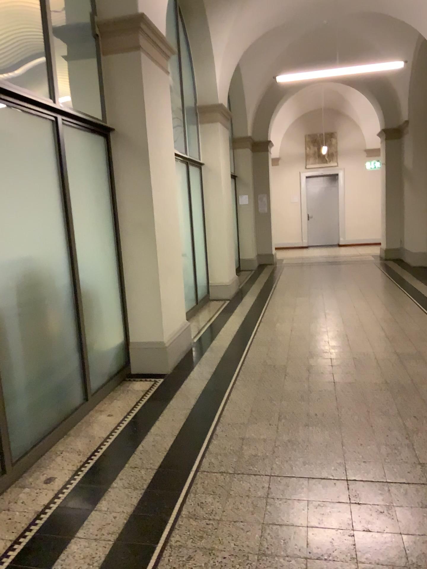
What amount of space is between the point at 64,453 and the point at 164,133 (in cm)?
294

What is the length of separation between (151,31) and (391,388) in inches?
141

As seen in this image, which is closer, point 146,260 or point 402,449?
point 402,449

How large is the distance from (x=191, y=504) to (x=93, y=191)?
2.55 m

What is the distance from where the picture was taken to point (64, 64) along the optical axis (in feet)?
13.0

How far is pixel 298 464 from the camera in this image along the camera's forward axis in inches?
103

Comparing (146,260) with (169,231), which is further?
(169,231)

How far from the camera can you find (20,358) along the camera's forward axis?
2770mm

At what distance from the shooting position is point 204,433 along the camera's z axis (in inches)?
120

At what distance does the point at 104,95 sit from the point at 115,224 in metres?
1.09

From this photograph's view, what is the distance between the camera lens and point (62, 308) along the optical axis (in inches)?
129

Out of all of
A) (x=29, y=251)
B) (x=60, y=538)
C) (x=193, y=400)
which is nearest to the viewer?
(x=60, y=538)

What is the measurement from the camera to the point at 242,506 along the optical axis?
2.28 metres

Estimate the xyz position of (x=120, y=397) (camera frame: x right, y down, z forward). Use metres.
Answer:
(-0.73, 0.95, 3.75)

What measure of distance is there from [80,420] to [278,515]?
5.54ft

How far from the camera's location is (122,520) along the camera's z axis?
7.32ft

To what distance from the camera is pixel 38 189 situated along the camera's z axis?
303 centimetres

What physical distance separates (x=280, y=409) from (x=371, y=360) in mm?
1291

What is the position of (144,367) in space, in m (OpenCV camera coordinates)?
(-0.61, 0.80, 4.26)

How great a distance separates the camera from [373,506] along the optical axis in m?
2.21

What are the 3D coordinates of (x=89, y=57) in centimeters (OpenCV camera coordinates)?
(-107, -191, 411)

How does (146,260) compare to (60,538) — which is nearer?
(60,538)

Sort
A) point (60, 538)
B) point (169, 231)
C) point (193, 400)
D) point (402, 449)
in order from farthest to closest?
point (169, 231) > point (193, 400) > point (402, 449) > point (60, 538)
